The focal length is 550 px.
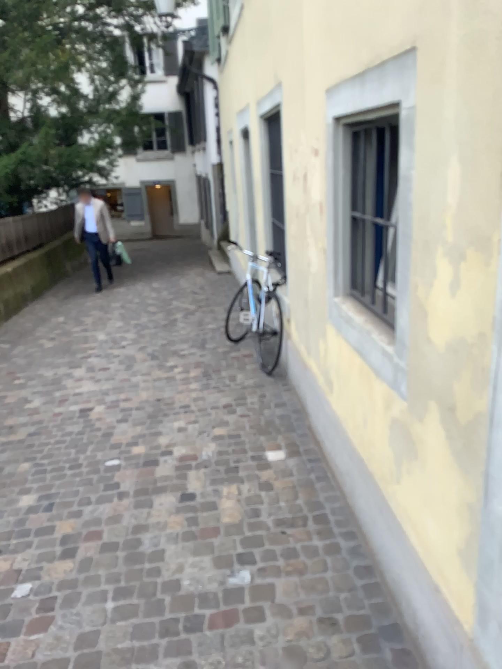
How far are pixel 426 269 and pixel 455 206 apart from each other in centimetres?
26

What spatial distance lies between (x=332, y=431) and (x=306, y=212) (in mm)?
1486

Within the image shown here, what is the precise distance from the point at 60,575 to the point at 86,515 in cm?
43

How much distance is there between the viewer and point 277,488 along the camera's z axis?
278cm

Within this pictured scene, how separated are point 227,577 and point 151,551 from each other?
1.28ft

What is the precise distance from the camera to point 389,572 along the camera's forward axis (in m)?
2.01

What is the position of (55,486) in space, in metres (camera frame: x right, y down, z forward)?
(-1.07, 0.87, 2.99)

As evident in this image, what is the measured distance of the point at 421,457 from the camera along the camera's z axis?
165 cm

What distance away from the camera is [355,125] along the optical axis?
2.20m

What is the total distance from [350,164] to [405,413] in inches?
43.9

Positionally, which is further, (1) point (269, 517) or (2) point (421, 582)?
(1) point (269, 517)

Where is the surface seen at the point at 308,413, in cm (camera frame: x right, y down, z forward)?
(38, 56, 357)

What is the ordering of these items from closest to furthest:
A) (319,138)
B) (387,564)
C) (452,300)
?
(452,300)
(387,564)
(319,138)

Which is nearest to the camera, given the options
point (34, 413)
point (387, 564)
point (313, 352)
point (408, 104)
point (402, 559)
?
point (408, 104)

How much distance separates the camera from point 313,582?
2.10m

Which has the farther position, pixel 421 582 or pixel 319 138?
pixel 319 138

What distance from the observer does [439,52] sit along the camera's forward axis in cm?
133

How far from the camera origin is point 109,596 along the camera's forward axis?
212 cm

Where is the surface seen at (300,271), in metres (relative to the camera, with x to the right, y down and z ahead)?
(0.35, -0.38, 3.75)

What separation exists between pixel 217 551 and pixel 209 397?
1791 millimetres

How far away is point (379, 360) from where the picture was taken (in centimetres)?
201

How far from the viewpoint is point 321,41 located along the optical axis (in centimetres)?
258

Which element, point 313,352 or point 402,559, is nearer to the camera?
point 402,559
